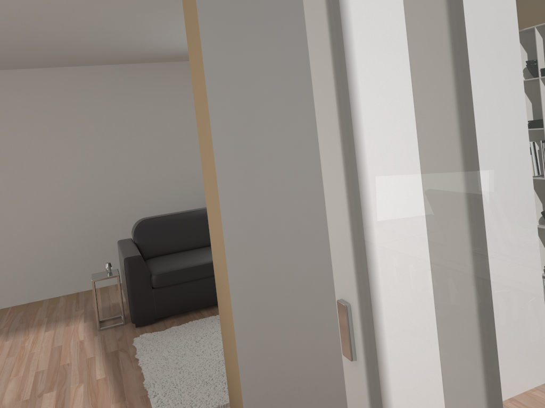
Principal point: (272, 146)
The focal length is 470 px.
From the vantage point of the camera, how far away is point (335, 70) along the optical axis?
1.20 meters

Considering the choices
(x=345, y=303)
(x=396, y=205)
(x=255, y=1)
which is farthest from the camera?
(x=255, y=1)

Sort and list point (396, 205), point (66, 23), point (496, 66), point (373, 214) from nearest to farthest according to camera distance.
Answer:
point (496, 66)
point (396, 205)
point (373, 214)
point (66, 23)

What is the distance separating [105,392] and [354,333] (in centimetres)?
258

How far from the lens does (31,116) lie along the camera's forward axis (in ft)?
17.4

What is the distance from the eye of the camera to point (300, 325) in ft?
6.96

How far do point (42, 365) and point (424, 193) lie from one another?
12.4ft

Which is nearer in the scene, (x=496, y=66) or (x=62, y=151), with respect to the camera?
(x=496, y=66)

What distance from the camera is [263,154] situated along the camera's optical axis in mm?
2063

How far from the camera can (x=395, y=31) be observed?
98cm

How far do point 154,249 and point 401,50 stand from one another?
4.25 m

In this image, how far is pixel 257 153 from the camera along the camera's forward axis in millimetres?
2054

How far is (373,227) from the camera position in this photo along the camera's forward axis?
1.14 m

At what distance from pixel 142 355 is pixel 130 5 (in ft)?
8.59

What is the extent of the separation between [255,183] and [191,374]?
1.84 meters

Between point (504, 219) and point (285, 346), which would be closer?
point (504, 219)

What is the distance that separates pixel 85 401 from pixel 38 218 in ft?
9.24

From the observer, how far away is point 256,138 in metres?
2.05

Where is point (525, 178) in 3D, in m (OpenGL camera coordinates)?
(0.39, -0.05, -0.73)

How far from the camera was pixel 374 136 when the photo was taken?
1090 millimetres

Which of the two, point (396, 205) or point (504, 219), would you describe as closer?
point (504, 219)

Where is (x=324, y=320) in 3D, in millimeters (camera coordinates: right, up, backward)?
(242, -806, -2166)

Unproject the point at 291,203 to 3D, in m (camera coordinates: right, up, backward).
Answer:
(0.09, -0.26, -2.11)
